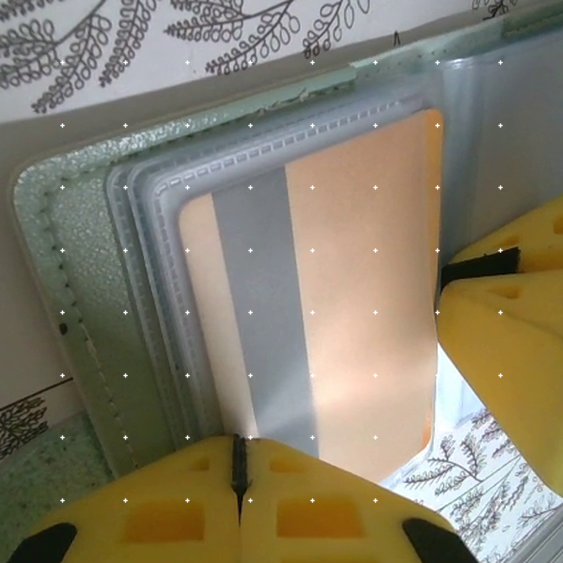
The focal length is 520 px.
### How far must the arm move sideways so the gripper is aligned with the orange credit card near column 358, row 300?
2.2 centimeters right.

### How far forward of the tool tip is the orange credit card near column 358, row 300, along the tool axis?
1.6 centimeters.

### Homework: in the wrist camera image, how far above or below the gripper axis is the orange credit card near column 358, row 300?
2.5 centimeters up.

